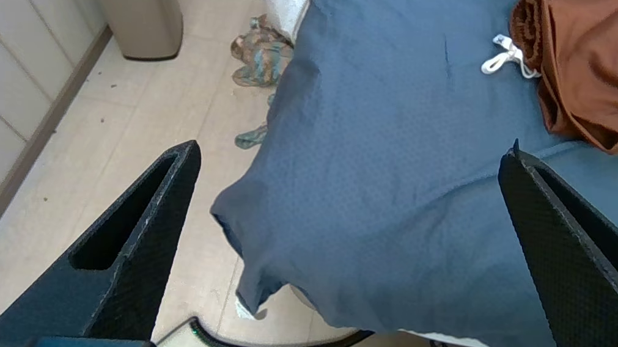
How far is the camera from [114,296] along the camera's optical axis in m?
0.08

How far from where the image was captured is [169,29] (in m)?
1.00

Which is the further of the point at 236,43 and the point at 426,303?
the point at 236,43

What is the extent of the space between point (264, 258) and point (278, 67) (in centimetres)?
69.4

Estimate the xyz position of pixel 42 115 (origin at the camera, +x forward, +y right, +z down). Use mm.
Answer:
(932, -626, -137)

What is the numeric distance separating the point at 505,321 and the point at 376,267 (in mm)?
144

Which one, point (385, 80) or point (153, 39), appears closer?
point (385, 80)

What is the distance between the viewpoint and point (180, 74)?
1048 mm

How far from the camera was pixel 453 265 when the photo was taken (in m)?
0.40

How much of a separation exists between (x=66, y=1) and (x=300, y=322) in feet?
2.93

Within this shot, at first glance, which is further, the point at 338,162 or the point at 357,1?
the point at 357,1

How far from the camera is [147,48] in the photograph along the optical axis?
40.49 inches

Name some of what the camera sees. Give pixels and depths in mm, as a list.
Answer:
- patterned cloth (259, 57): 1011 mm

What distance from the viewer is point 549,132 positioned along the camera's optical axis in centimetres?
43.8

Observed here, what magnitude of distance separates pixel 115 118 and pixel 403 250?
85.7cm

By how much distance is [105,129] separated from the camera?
978mm

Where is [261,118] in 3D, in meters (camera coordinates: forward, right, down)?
(1.000, -0.122, -0.139)

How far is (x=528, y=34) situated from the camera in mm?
454
